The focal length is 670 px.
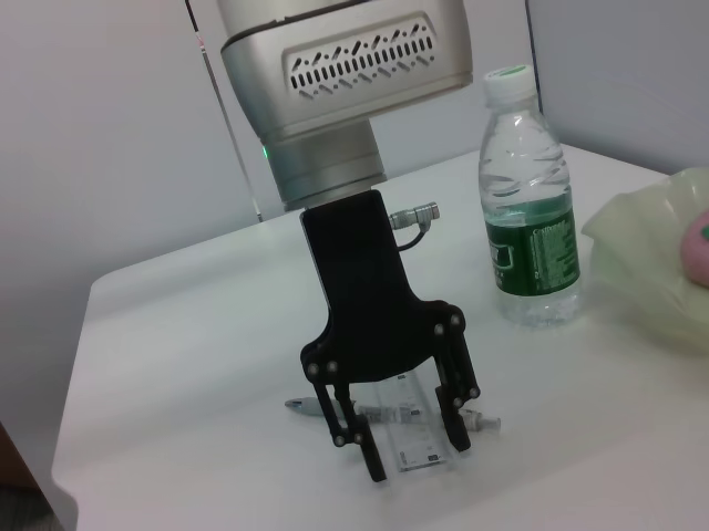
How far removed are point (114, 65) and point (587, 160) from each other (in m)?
0.551

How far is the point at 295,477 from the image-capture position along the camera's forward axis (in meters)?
0.403

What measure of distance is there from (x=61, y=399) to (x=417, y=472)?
26.32 inches

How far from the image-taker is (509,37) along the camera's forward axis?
879mm

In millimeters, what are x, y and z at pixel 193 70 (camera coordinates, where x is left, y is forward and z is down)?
(198, 791, -231)

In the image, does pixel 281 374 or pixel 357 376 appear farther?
pixel 281 374

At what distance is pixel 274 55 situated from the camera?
0.882 feet

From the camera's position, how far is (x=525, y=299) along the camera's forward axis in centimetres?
47.7

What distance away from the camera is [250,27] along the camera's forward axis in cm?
27.0

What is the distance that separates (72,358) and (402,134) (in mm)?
521

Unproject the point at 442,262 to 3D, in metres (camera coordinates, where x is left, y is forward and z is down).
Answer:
(-0.075, 0.626, -0.004)

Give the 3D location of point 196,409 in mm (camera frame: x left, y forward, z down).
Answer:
(122, 498, 106)

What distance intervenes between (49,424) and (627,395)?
0.776m

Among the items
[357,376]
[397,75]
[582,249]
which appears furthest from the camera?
[582,249]

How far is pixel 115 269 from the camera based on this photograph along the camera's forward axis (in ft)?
2.788

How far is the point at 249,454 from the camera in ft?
1.424

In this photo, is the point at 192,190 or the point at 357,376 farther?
the point at 192,190

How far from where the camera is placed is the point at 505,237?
1.513 ft

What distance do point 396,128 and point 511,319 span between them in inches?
17.76

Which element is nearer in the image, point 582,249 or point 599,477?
point 599,477

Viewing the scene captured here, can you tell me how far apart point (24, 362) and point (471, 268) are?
0.601 meters

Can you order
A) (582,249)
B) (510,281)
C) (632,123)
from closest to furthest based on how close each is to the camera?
(510,281) → (582,249) → (632,123)

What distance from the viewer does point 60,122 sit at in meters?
0.771
